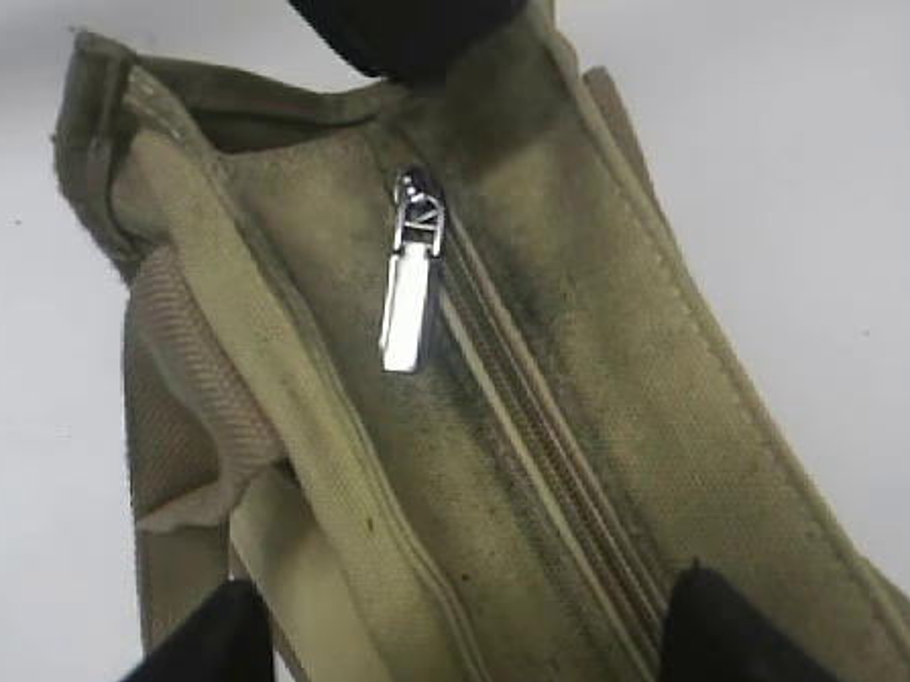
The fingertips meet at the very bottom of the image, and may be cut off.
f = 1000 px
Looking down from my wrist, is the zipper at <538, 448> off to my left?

No.

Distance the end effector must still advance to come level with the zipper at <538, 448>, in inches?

2.7 in.

